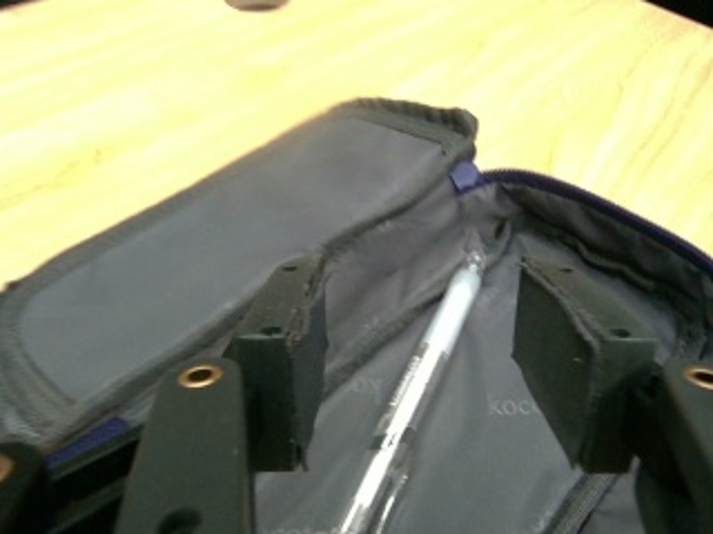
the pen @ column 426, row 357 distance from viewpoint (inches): 7.1
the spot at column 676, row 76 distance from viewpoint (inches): 13.0
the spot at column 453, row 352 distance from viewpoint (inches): 7.3
